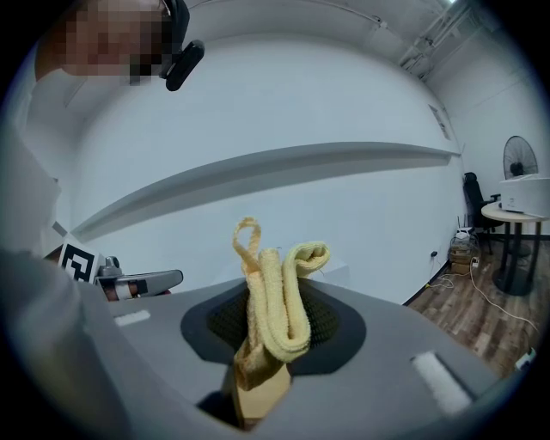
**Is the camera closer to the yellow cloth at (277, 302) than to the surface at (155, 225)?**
yep

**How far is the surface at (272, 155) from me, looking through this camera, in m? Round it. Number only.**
0.66

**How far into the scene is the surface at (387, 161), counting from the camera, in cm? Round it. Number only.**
80

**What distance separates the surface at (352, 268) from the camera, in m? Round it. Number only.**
0.76

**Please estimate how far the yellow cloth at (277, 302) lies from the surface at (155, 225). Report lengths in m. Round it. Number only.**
1.02

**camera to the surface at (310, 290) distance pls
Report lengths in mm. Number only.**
83

